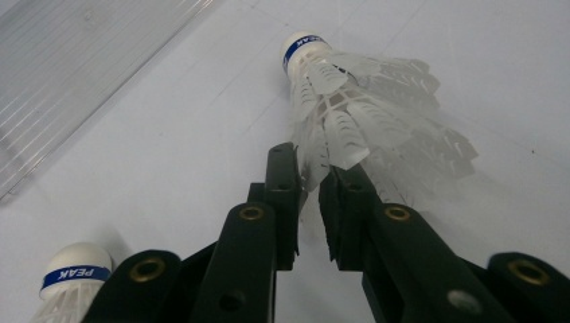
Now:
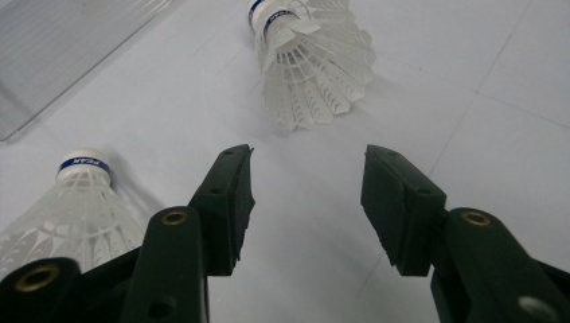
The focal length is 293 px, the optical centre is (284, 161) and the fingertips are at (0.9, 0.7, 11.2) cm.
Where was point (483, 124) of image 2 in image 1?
out of view
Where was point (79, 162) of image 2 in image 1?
[68, 276]
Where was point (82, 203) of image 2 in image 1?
out of view
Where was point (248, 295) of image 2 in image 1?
out of view
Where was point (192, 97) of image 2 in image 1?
[212, 164]
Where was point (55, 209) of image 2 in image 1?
out of view
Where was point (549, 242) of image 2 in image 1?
out of view
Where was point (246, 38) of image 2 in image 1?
[281, 82]
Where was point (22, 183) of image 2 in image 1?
[11, 264]
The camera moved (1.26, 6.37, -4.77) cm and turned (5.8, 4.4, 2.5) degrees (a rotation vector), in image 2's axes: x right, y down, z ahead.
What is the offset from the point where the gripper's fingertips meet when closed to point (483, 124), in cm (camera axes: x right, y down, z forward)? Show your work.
Same point in image 1: out of view, so can't triangulate
Depth: about 16.3 cm
Right of the camera = (x - centre x) * depth / focal length = (483 - 284) * 16.3 / 293 = 11.1 cm
Down from the camera = (y - centre y) * depth / focal length = (124 - 161) * 16.3 / 293 = -2.1 cm
Offset = (right, down, depth) - fingertips = (11.1, -2.1, 16.3) - (0.9, 0.7, 11.2) = (10.2, -2.8, 5.1) cm
Between the fingers? no
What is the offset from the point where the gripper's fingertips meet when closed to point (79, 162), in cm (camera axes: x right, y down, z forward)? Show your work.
Same point in image 1: (68, 276)
Lens distortion: small
With the camera's turn undone = (68, 276) rotated by (-5.8, -4.4, -2.5) degrees = (25, 332)
Disparity in y = 332 - 162 = 170 px
Pixels from centre = 332 - 161 = 171 px
Depth = (focal length * move down - pixels from centre * move ahead) / disparity = (293 * 6.37 - 171 * (-4.77)) / 170 = (1866.41 - (-815.67)) / 170 = 2682.08 / 170 = 15.8 cm
Right of the camera = (x - centre x) * depth / focal length = (79 - 284) * 15.8 / 293 = -11.1 cm
Down from the camera = (y - centre y) * depth / focal length = (162 - 161) * 15.8 / 293 = 0.1 cm
Offset = (right, down, depth) - fingertips = (-11.1, 0.1, 15.8) - (0.9, 0.7, 11.2) = (-12.0, -0.6, 4.6) cm
Between the fingers? no
